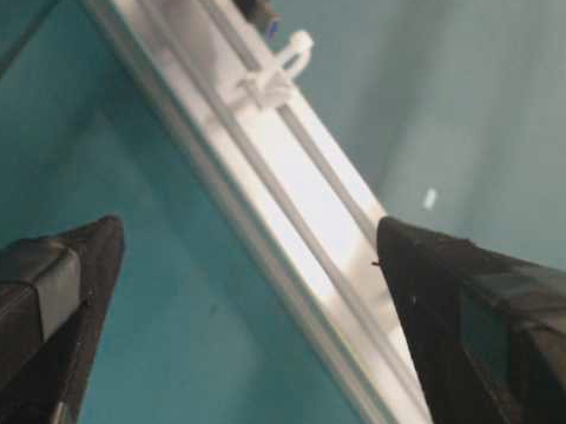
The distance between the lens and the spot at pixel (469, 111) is 0.44m.
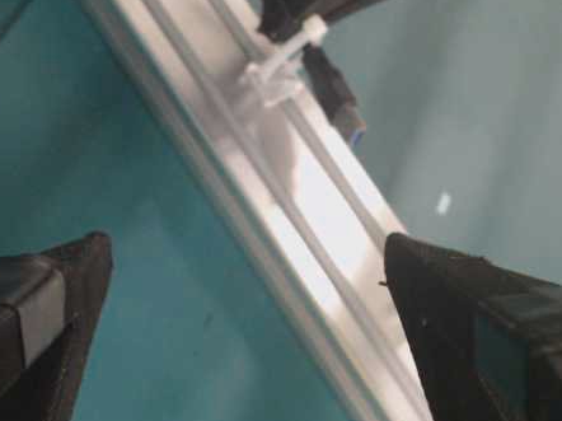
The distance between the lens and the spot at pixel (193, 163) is 0.35m.
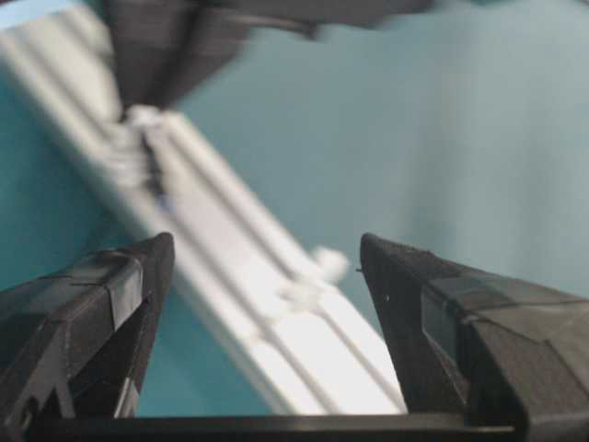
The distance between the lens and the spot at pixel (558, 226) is 0.39m.
